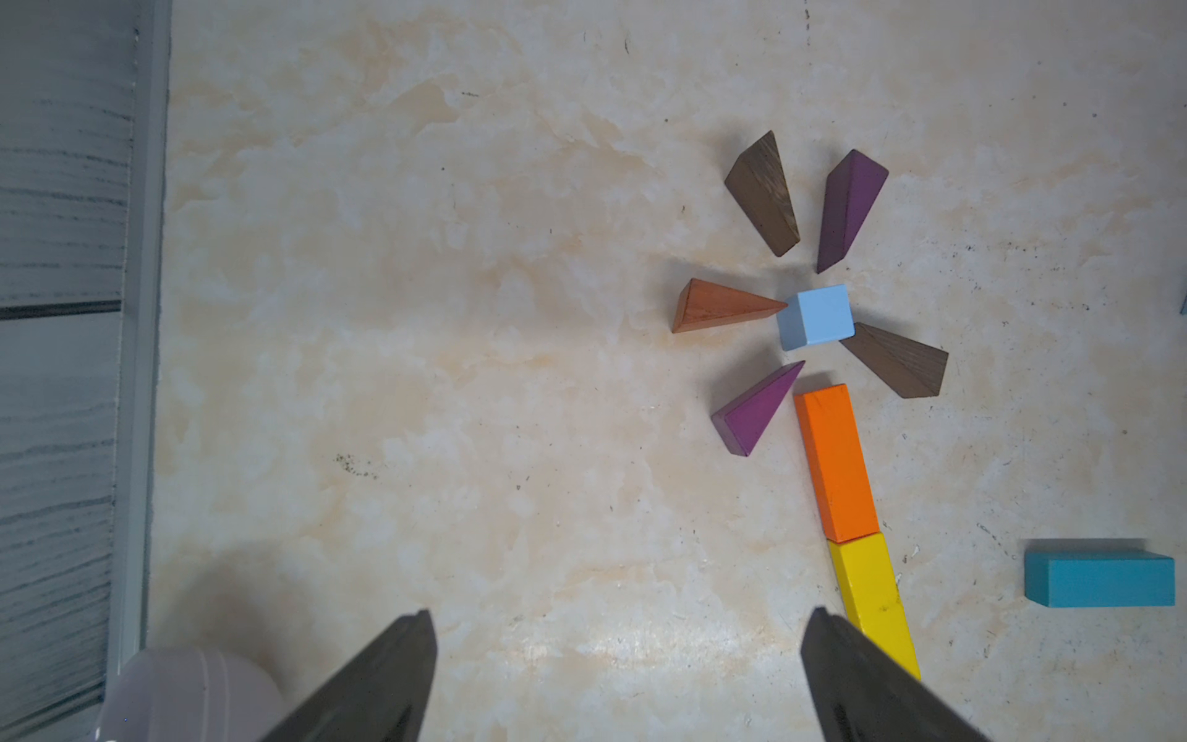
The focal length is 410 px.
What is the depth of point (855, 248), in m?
0.27
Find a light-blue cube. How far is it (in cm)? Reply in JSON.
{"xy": [818, 318], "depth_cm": 24.1}
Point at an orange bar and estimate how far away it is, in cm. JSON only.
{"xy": [822, 408], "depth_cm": 25.6}
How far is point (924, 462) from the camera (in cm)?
27.2
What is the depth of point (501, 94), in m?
0.26
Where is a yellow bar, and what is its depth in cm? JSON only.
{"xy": [859, 558], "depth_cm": 25.4}
